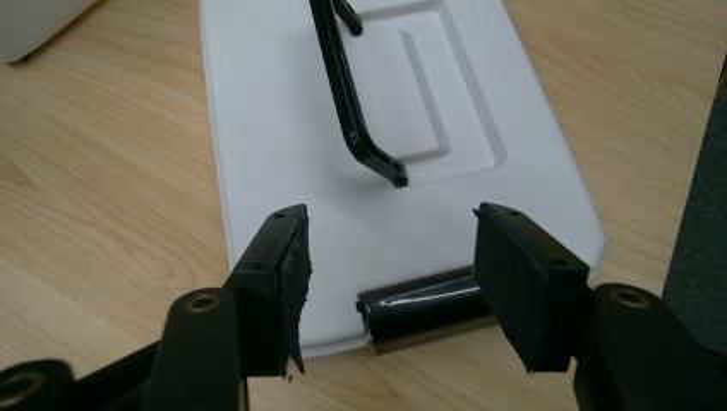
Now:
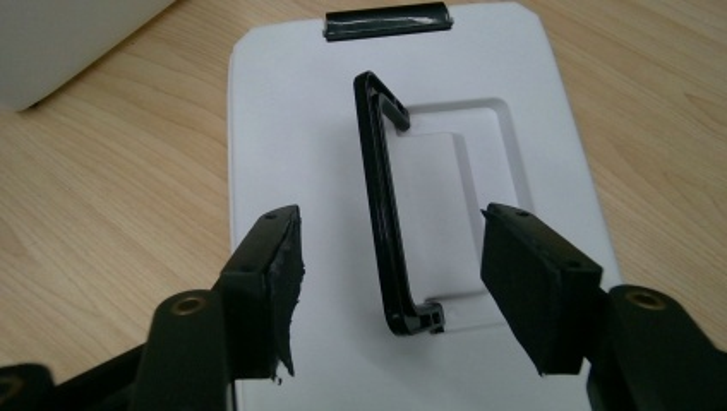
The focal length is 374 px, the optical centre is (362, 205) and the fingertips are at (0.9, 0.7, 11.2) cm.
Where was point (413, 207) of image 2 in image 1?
[371, 91]
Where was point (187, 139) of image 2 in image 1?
[168, 73]
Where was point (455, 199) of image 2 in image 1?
[408, 83]
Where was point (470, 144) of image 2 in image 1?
[418, 40]
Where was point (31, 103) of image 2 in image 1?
[21, 56]
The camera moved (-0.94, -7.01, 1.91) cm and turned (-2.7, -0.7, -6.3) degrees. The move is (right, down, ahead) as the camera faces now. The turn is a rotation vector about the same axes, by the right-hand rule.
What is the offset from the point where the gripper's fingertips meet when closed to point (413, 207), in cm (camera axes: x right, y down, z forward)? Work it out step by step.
Same point in image 1: (371, 91)
Lens distortion: small
With the camera's turn undone = (371, 91) rotated by (2.7, 0.7, 6.3) degrees = (389, 73)
Disparity in y = 73 - 207 = -134 px
Pixels from centre = 73 - 205 = -132 px
Depth = (focal length * move down - pixels from centre * move ahead) / disparity = (374 * (-7.01) - (-132) * 1.91) / (-134) = (-2621.74 - (-252.12)) / (-134) = -2369.62 / (-134) = 17.7 cm
Right of the camera = (x - centre x) * depth / focal length = (413 - 362) * 17.7 / 374 = 2.4 cm
Down from the camera = (y - centre y) * depth / focal length = (207 - 205) * 17.7 / 374 = 0.1 cm
Offset = (right, down, depth) - fingertips = (2.4, 0.1, 17.7) - (0.9, 0.7, 11.2) = (1.5, -0.6, 6.5) cm
If I closed now, would that point be between the fingertips? no
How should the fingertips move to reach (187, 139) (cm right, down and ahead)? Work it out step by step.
Same point in image 1: (168, 73)
Lens distortion: small
With the camera's turn undone = (168, 73) rotated by (2.7, 0.7, 6.3) degrees = (187, 33)
Disparity in y = 33 - 139 = -106 px
Pixels from centre = 33 - 205 = -172 px
Depth = (focal length * move down - pixels from centre * move ahead) / disparity = (374 * (-7.01) - (-172) * 1.91) / (-106) = (-2621.74 - (-328.52)) / (-106) = -2293.22 / (-106) = 21.6 cm
Right of the camera = (x - centre x) * depth / focal length = (187 - 362) * 21.6 / 374 = -10.1 cm
Down from the camera = (y - centre y) * depth / focal length = (139 - 205) * 21.6 / 374 = -3.8 cm
Offset = (right, down, depth) - fingertips = (-10.1, -3.8, 21.6) - (0.9, 0.7, 11.2) = (-11.0, -4.5, 10.4) cm
If I closed now, would that point be between the fingertips? no
